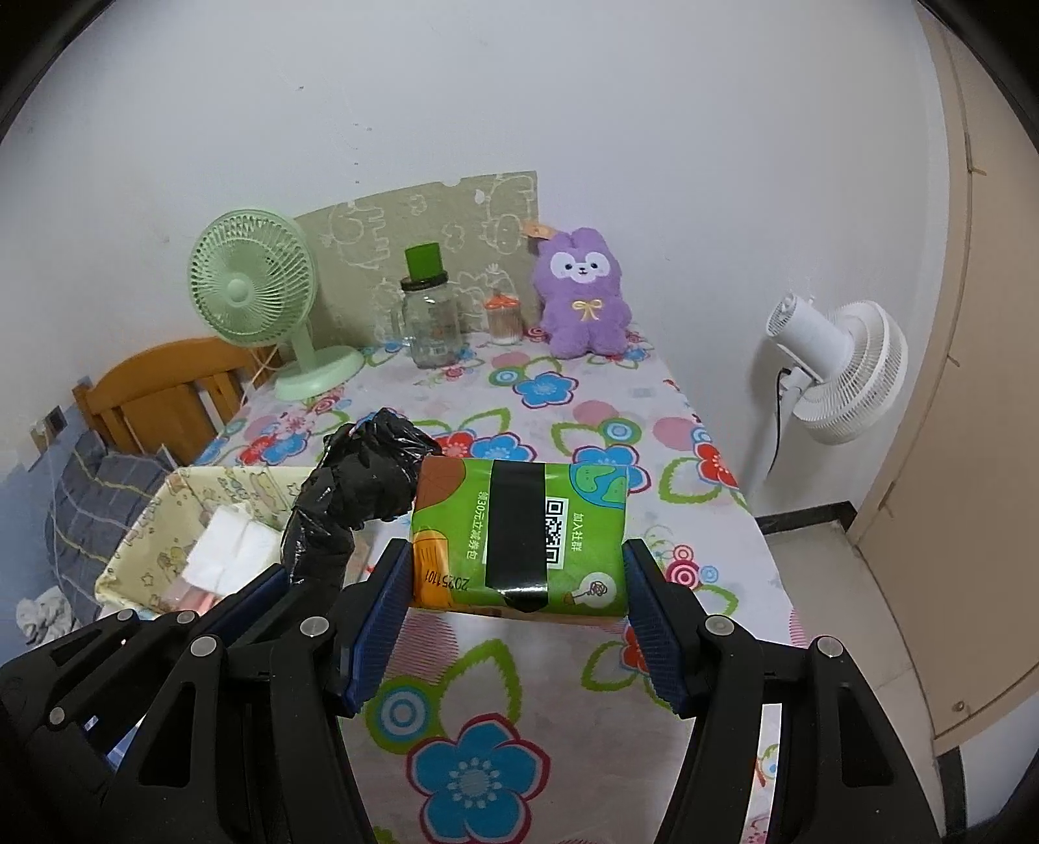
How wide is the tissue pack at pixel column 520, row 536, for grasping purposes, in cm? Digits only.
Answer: 6.4
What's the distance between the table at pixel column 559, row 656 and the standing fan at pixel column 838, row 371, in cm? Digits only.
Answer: 66.2
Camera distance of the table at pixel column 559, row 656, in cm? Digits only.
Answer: 24.3
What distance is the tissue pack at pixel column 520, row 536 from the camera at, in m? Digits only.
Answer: 0.117
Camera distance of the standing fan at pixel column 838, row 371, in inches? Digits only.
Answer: 20.6
